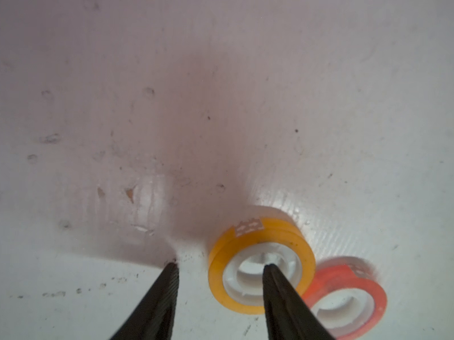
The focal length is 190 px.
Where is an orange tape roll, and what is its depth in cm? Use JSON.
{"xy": [263, 241], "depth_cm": 9.1}
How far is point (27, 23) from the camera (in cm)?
6.1
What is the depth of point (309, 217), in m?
0.094
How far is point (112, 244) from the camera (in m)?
0.093
